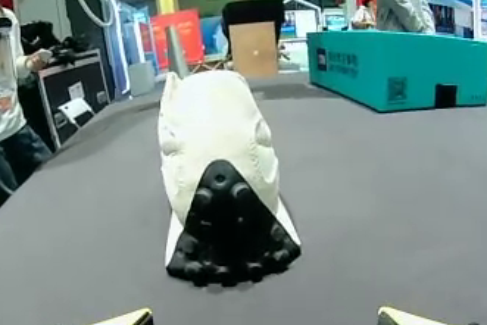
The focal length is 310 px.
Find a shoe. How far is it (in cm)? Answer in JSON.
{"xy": [217, 166], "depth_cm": 15.8}
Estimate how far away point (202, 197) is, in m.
0.158
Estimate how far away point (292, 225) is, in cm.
22.5
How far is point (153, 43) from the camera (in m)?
5.584
